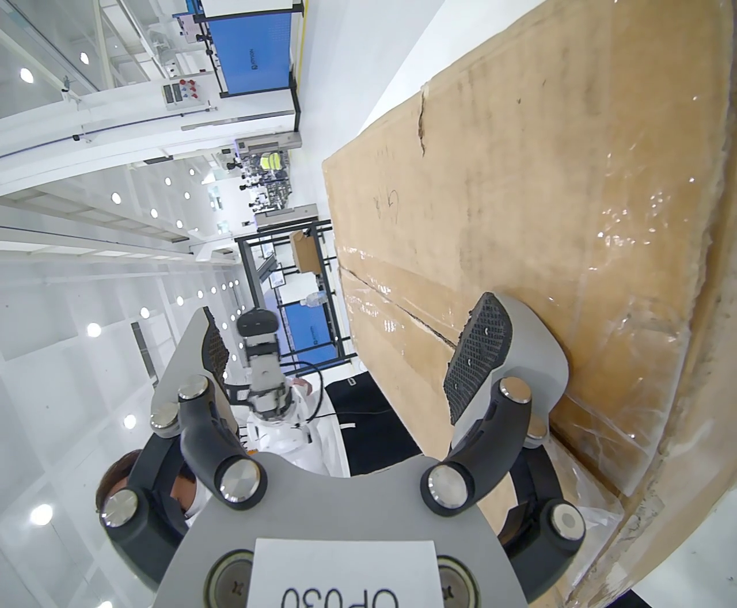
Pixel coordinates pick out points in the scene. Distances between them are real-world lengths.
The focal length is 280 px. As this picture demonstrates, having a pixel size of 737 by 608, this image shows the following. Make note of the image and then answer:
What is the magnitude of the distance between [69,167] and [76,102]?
0.78m

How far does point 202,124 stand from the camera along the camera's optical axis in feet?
12.04

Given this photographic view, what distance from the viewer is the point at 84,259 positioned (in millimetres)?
4190

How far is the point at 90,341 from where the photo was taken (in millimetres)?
3984

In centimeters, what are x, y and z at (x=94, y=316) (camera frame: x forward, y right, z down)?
(414.1, -396.5, 38.3)

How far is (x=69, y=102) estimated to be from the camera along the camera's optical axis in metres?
3.00

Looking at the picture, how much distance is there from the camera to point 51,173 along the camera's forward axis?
3236mm

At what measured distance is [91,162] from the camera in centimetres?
339.6

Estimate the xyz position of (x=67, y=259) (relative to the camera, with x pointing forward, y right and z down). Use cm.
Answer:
(392.4, -420.1, -47.7)

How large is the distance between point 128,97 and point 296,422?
4.68 metres

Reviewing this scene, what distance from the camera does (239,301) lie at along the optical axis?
22.129ft

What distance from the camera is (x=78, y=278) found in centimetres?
401.0

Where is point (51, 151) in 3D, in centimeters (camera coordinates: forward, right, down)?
(305.1, -358.2, -168.3)

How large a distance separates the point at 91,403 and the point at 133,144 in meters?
3.62

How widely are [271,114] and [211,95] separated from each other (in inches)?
31.35

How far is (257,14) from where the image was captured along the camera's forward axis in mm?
2770
